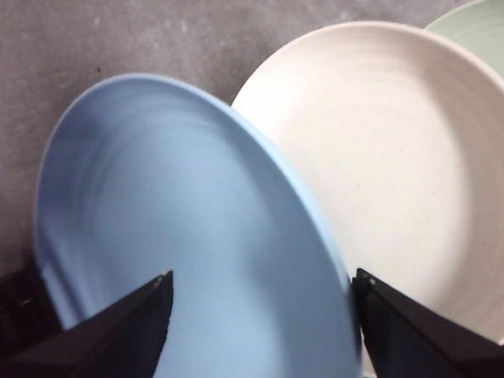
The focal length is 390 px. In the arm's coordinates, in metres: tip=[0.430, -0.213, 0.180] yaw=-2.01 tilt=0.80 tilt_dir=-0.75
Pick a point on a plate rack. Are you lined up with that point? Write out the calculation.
Plate rack: pixel (11, 311)
Spot straight below the gripper: (229, 305)
Offset right in the picture ≈ -0.113 m
Offset up in the picture ≈ 0.005 m
Picture right, in the arm's axes = (cos(yaw), sin(yaw)) = (cos(-2.01), sin(-2.01)) = (-0.425, -0.905)
Picture up, in the arm's axes = (-sin(yaw), cos(yaw)) = (0.905, -0.425)
Move = offset right × picture right + offset up × picture up = -0.113 × (-0.425, -0.905) + 0.005 × (0.905, -0.425) = (0.053, 0.100) m
New position = tip + move = (0.430, -0.213) + (0.053, 0.100) = (0.483, -0.113) m
Length of the move = √(0.053² + 0.100²) = 0.113 m
Lined up (within 0.02 m)? 0.113 ≥ 0.02, so no
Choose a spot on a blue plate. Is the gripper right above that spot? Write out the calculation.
Blue plate: pixel (199, 256)
Spot straight below the gripper: (229, 305)
Offset right in the picture ≈ -0.016 m
Offset up in the picture ≈ 0.024 m
Picture right, in the arm's axes = (cos(yaw), sin(yaw)) = (cos(-2.01), sin(-2.01)) = (-0.425, -0.905)
Picture up, in the arm's axes = (-sin(yaw), cos(yaw)) = (0.905, -0.425)
Move = offset right × picture right + offset up × picture up = -0.016 × (-0.425, -0.905) + 0.024 × (0.905, -0.425) = (0.029, 0.004) m
New position = tip + move = (0.430, -0.213) + (0.029, 0.004) = (0.459, -0.209) m
Length of the move = √(0.029² + 0.004²) = 0.029 m
Lined up (within 0.02 m)? 0.029 ≥ 0.02, so no
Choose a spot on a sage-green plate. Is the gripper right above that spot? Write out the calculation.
Sage-green plate: pixel (488, 38)
Spot straight below the gripper: (229, 305)
Offset right in the picture ≈ 0.190 m
Offset up in the picture ≈ 0.203 m
Picture right, in the arm's axes = (cos(yaw), sin(yaw)) = (cos(-2.01), sin(-2.01)) = (-0.425, -0.905)
Picture up, in the arm's axes = (-sin(yaw), cos(yaw)) = (0.905, -0.425)
Move = offset right × picture right + offset up × picture up = 0.190 × (-0.425, -0.905) + 0.203 × (0.905, -0.425) = (0.103, -0.258) m
New position = tip + move = (0.430, -0.213) + (0.103, -0.258) = (0.533, -0.471) m
Length of the move = √(0.103² + (-0.258)²) = 0.278 m
Lined up (within 0.02 m)? 0.278 ≥ 0.02, so no
